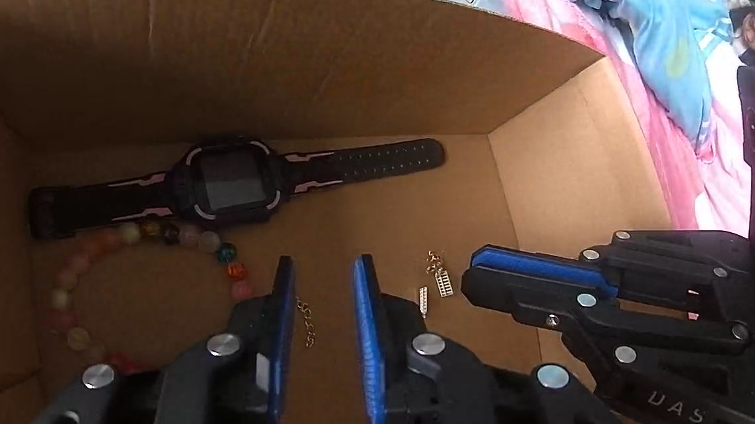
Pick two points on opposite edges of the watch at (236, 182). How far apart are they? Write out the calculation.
Physical span ≈ 4.1 cm
Endpoints: (229, 140), (243, 223)
Span in pixels = √((243 − 229)² + (223 − 140)²) = 84 px
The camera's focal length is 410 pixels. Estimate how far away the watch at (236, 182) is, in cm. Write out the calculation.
Distance = focal length × physical span / span in pixels = 410 × 4.1 / 84 = 20.0 cm
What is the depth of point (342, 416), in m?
0.179
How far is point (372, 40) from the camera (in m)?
0.154
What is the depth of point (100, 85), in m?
0.136
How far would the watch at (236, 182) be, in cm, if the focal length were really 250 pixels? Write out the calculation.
Distance = focal length × physical span / span in pixels = 250 × 4.1 / 84 = 12.2 cm
